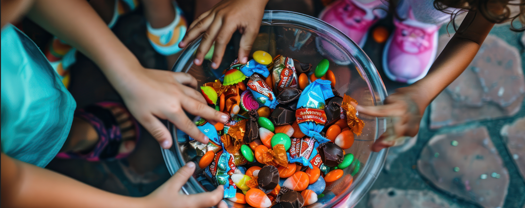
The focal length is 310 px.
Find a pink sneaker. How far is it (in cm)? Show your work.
Pixel: (410, 50)
Opposite edges: (396, 81), (422, 22)
Size in the image = sqrt((422 - 396)^2 + (81 - 22)^2) = 64 px
True size ≈ 9.6 cm
Depth = focal length * true size / size in the image = 310 * 9.6 / 64 = 46.5 cm
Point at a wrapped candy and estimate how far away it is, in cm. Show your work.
Pixel: (313, 107)
Opposite edges: (306, 134), (320, 79)
Size in the image = sqrt((320 - 306)^2 + (134 - 79)^2) = 57 px
True size ≈ 6.2 cm
Depth = focal length * true size / size in the image = 310 * 6.2 / 57 = 33.7 cm
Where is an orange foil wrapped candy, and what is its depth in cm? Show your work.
Pixel: (352, 115)
Opposite edges: (344, 94), (359, 135)
Size in the image = sqrt((359 - 344)^2 + (135 - 94)^2) = 44 px
True size ≈ 4.7 cm
Depth = focal length * true size / size in the image = 310 * 4.7 / 44 = 33.1 cm
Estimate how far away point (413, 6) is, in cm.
45.2
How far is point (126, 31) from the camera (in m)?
0.471
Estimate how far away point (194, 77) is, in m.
0.372
